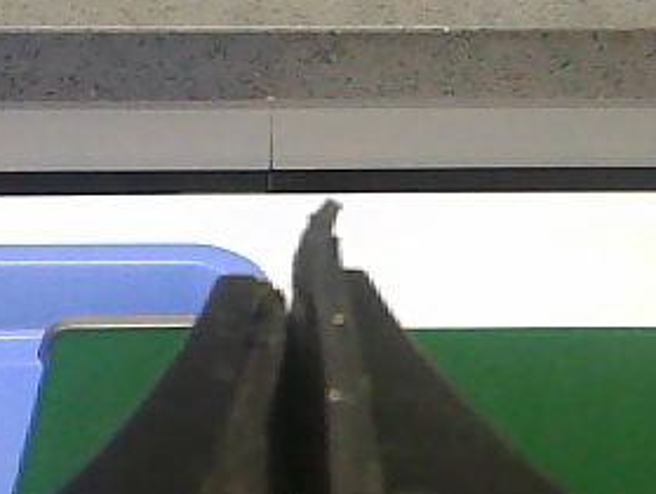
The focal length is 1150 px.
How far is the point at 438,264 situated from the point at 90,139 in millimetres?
180

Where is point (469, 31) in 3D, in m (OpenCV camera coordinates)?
(0.066, -0.099, 0.528)

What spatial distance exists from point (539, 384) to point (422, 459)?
1.023 feet

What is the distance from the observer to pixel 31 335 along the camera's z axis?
493mm

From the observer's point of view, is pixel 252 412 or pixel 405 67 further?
pixel 405 67

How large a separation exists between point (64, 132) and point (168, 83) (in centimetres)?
6.3

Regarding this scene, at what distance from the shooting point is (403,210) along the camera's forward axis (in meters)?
0.58

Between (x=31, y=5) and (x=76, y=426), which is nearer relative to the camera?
(x=76, y=426)

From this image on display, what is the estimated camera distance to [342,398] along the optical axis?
89mm

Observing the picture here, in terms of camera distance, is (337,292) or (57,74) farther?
(57,74)

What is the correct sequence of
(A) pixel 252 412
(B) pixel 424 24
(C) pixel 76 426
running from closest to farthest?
(A) pixel 252 412, (C) pixel 76 426, (B) pixel 424 24

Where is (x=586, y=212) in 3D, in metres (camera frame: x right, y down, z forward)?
(0.128, -0.017, 0.582)

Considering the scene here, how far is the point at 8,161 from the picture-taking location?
1.876 feet

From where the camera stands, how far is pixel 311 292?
10.9cm

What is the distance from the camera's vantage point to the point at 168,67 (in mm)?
533

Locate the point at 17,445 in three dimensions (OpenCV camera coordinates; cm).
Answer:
(-11.7, 7.4, 44.7)

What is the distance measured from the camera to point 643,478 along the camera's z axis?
1.171ft

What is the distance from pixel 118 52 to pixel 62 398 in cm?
20.6

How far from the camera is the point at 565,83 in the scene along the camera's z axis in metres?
0.55

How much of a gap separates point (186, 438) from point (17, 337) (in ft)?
1.40

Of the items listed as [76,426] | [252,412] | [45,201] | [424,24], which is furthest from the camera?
[45,201]

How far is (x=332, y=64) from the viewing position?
1.760 ft
